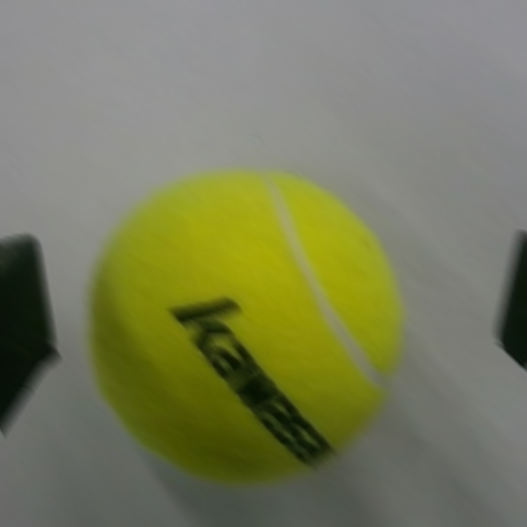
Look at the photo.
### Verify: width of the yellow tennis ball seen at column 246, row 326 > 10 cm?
nope

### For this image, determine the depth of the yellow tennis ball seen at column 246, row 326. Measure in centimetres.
approximately 7.6 cm

